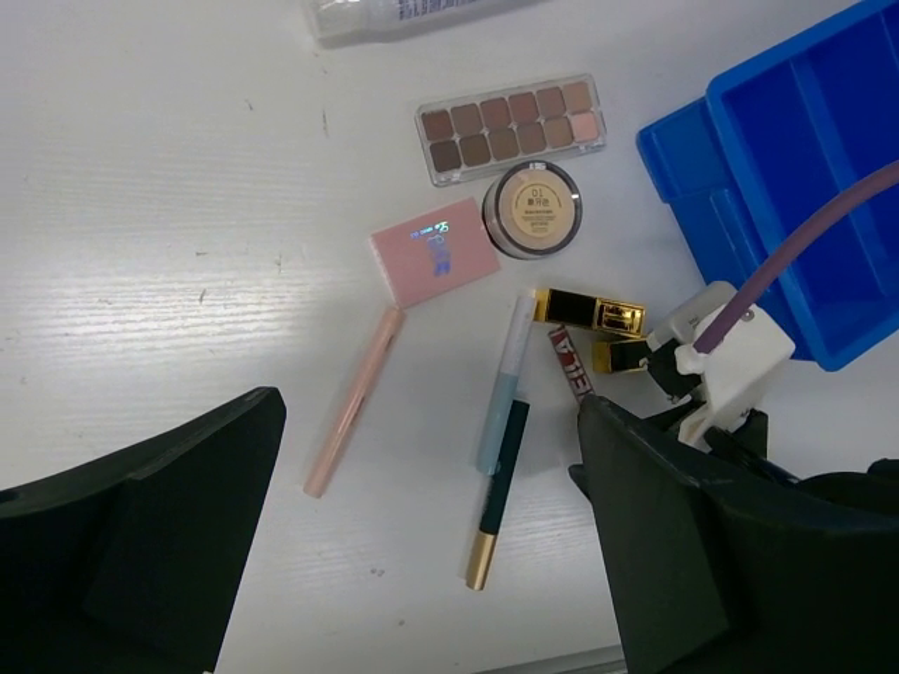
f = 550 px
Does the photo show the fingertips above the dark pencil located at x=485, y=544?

yes

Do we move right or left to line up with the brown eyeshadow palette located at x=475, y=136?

right

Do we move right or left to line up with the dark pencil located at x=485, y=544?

right

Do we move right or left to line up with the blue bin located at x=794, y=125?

right

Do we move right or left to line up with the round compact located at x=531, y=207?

right

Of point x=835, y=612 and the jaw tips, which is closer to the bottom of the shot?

point x=835, y=612

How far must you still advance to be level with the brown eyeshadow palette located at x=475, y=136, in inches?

10.2

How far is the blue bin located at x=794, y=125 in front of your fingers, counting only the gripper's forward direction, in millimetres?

275

